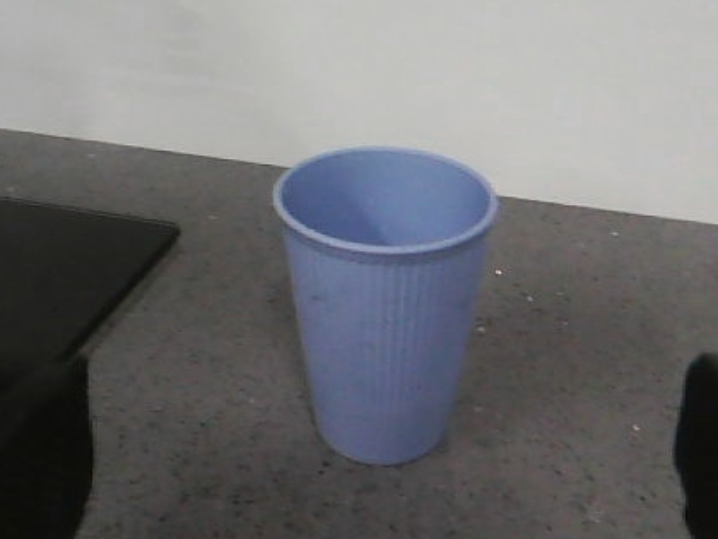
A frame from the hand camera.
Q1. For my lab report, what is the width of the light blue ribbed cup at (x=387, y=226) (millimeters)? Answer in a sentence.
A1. The light blue ribbed cup at (x=387, y=226) measures 67 millimeters across.

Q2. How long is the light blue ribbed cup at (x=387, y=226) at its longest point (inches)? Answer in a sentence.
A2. Measured end to end, the light blue ribbed cup at (x=387, y=226) is approximately 4.9 inches.

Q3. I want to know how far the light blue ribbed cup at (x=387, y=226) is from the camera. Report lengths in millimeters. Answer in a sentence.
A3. The distance between the lens and the light blue ribbed cup at (x=387, y=226) is 352 millimeters.

